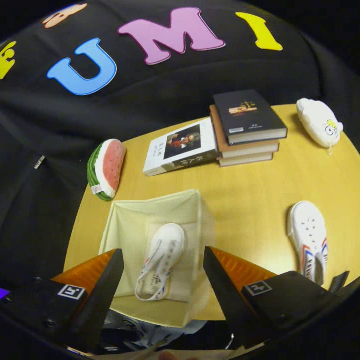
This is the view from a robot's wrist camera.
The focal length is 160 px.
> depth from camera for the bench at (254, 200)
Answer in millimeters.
398 millimeters.
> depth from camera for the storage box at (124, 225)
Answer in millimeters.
354 millimeters.
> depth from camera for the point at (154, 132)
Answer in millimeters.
773 millimeters.
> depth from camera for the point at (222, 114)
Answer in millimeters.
455 millimeters.
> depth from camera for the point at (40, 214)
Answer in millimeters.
738 millimeters.
